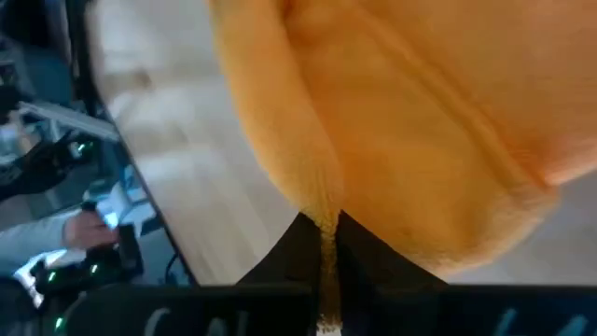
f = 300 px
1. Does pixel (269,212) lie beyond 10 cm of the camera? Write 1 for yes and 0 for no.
1
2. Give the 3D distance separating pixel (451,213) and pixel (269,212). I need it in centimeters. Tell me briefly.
distance from pixel (451,213) to pixel (269,212) is roughly 14.3 cm
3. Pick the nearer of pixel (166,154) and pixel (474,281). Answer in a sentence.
Of pixel (166,154) and pixel (474,281), nearest the camera position is pixel (474,281).
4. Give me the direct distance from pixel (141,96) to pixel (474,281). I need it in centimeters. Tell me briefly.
The 3D distance between pixel (141,96) and pixel (474,281) comes to 39.2 cm.
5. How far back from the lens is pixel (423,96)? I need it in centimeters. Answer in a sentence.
From where the picture was taken, pixel (423,96) is about 11.2 cm away.
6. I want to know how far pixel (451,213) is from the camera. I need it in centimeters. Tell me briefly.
The camera depth at pixel (451,213) is 10.8 cm.
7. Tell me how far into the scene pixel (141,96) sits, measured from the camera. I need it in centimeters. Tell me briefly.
The range from the camera to pixel (141,96) is 37.5 cm.
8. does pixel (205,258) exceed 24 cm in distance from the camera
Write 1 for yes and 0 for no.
1
